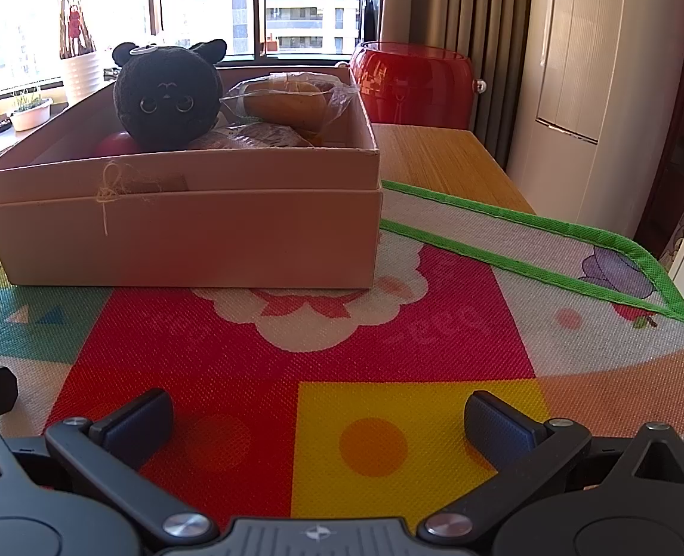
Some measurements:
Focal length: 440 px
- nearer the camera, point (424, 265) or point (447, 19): Point (424, 265)
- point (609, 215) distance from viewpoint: 77.9 cm
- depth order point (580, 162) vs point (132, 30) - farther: Point (132, 30)
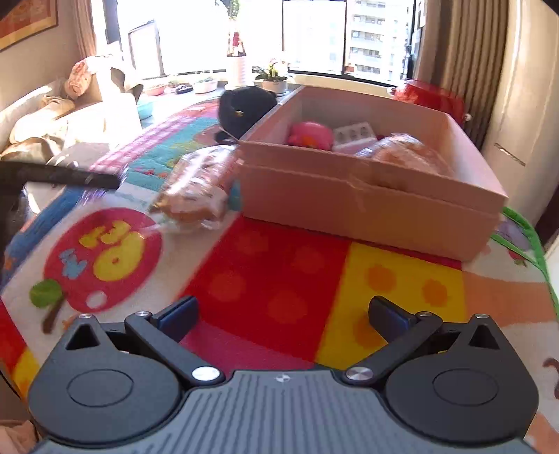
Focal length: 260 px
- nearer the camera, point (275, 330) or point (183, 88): Point (275, 330)
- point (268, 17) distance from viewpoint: 203.5 cm
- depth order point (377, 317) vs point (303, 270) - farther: Point (303, 270)
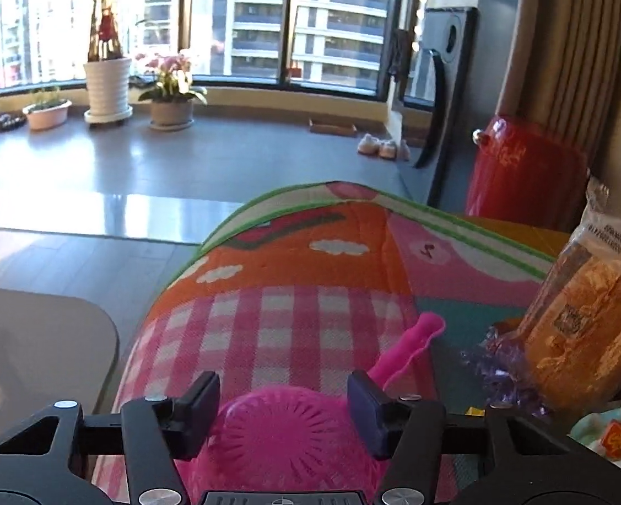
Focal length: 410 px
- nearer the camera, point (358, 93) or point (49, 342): Point (49, 342)
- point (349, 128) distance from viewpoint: 239.1 cm
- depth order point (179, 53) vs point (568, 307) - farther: Point (179, 53)
